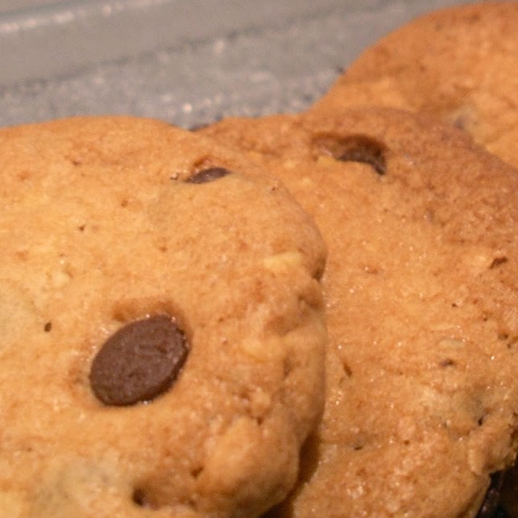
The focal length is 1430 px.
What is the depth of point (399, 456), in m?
0.143
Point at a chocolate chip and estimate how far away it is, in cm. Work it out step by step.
Location: (138, 362)
Edge pixels: (95, 395), (180, 329)
Apparent span = sqrt((180 - 95)^2 + (395 - 329)^2) = 108 px
True span ≈ 1.1 cm
Distance from the camera = focal length * true span / apparent span = 1430 * 1.1 / 108 = 14.6 cm
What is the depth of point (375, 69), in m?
0.194
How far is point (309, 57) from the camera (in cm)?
21.5
